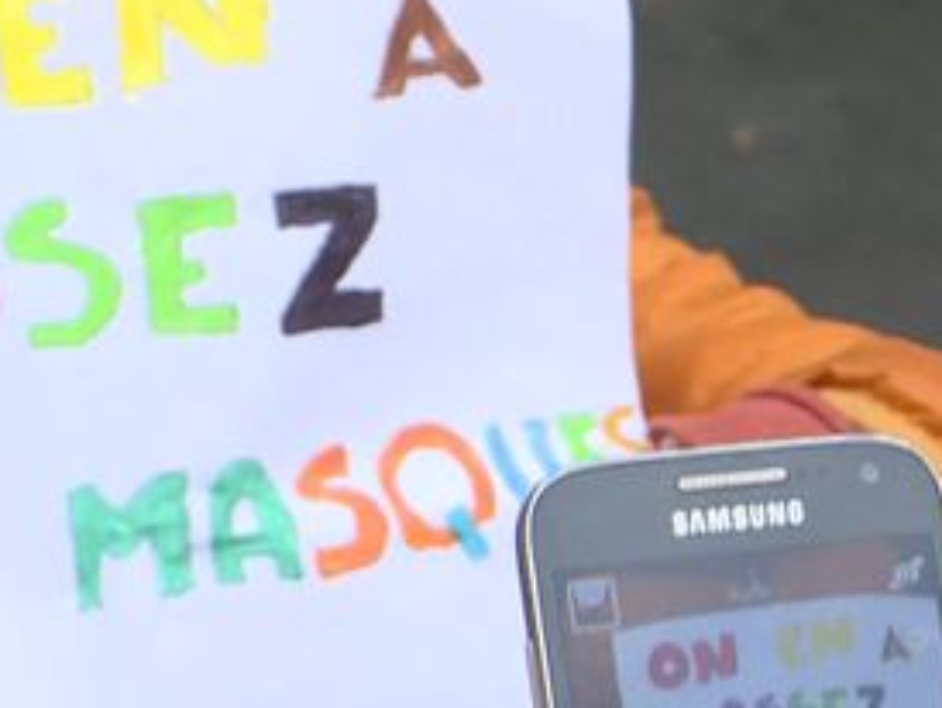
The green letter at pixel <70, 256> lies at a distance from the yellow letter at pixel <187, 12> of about 0.3 feet.
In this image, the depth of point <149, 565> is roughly 4.4 feet.
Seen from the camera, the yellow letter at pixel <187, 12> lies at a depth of 4.3 feet.
